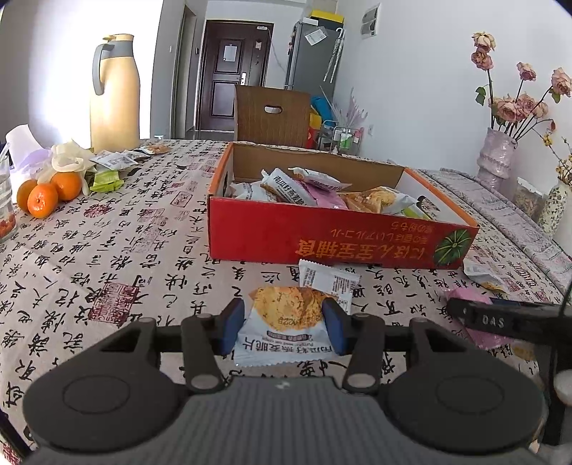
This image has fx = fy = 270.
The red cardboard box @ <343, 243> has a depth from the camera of 26.6 cm.
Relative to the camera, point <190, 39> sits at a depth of 297.7 cm.
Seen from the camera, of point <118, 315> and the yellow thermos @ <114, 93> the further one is the yellow thermos @ <114, 93>.
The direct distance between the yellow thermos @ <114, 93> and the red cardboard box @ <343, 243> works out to 60.3 cm.
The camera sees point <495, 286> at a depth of 26.9 cm.
